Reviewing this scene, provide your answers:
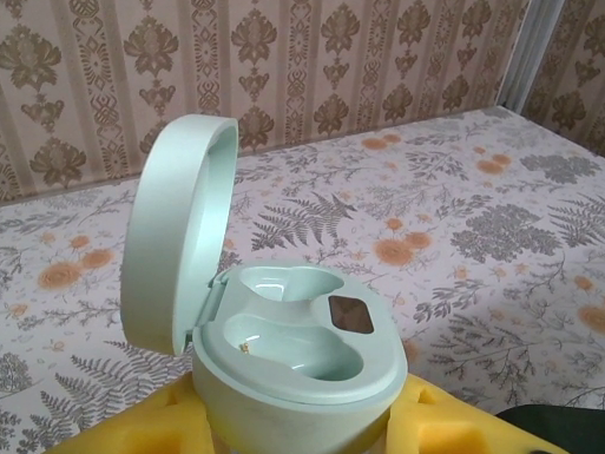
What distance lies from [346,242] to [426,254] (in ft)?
0.311

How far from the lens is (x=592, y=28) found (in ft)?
2.643

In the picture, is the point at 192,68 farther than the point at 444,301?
Yes

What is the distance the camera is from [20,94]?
1.752ft

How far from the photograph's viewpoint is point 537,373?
0.419 metres

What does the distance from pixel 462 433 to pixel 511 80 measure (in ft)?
3.291

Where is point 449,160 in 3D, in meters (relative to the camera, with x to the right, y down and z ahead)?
(0.231, -0.103, 0.728)

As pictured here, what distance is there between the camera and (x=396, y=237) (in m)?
0.563

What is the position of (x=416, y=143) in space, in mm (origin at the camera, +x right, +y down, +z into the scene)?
(189, -138, 769)

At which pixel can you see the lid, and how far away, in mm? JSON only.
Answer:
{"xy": [177, 236], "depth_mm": 63}

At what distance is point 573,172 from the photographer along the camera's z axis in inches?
28.50

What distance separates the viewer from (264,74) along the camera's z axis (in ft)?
2.224

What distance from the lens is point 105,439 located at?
6.6cm

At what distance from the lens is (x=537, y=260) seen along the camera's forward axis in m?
0.550

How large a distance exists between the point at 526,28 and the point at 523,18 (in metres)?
0.021

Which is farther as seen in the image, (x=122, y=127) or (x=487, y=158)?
(x=487, y=158)

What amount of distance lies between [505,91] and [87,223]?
831 mm
